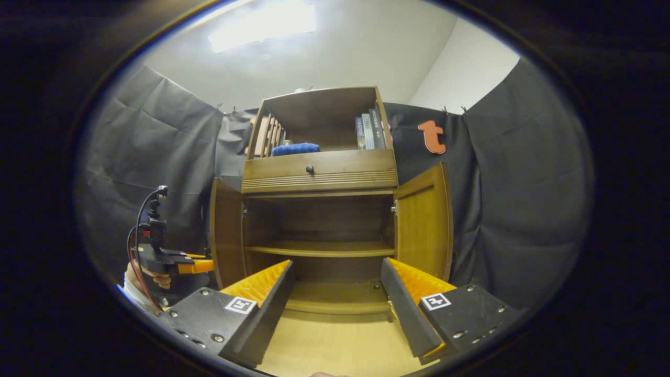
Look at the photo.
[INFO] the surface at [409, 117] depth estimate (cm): 105
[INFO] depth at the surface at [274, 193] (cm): 55
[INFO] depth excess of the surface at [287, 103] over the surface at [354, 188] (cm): 26
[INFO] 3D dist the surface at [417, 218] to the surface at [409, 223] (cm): 6
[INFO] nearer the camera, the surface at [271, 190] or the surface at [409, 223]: surface at [409, 223]
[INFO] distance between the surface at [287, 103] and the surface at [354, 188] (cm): 68
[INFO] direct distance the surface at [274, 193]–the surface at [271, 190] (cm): 2
